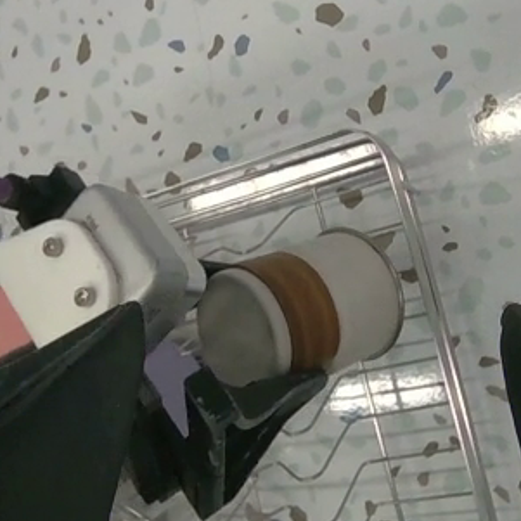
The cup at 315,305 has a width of sixty-one millimetres.
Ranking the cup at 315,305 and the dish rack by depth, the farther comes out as the dish rack.
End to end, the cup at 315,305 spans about one hundred six millimetres.
